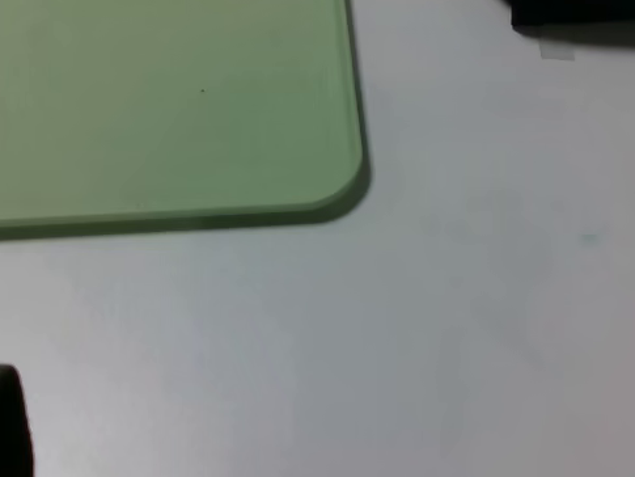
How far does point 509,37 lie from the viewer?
48.0 cm

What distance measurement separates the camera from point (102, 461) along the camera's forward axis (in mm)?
356

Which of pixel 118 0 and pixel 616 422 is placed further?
pixel 118 0

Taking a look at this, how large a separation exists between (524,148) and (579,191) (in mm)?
38

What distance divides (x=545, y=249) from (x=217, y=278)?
0.167 meters

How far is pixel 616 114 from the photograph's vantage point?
0.452m

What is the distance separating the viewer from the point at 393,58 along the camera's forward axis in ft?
1.545

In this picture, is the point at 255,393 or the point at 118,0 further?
the point at 118,0

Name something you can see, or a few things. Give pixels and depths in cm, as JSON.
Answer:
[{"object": "tray", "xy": [131, 57], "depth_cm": 46.7}]

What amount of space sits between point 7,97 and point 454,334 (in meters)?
0.280

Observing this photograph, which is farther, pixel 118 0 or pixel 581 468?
pixel 118 0

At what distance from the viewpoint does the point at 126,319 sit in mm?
389

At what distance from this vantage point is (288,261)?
0.404 metres

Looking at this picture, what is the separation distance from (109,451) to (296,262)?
12.4 cm

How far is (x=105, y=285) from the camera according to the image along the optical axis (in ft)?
1.304

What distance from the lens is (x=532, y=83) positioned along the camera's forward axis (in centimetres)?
46.2

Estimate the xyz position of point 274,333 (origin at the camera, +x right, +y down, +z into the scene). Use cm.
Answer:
(-2.1, 4.6, 38.6)

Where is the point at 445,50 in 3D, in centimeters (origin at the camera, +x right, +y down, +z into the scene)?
(7.7, -11.2, 47.4)
